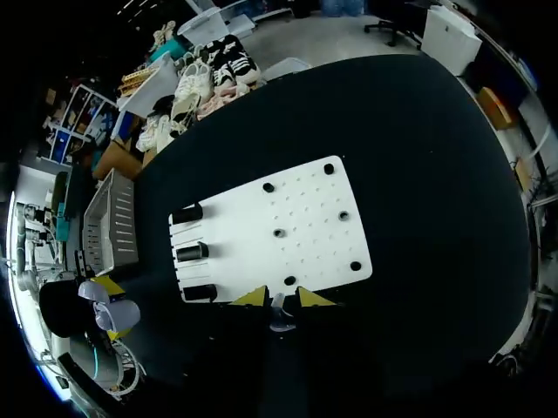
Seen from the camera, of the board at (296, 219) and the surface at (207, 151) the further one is the surface at (207, 151).
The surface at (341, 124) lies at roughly 0.231 meters from the camera.
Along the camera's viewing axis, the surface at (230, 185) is 0.267 meters out.
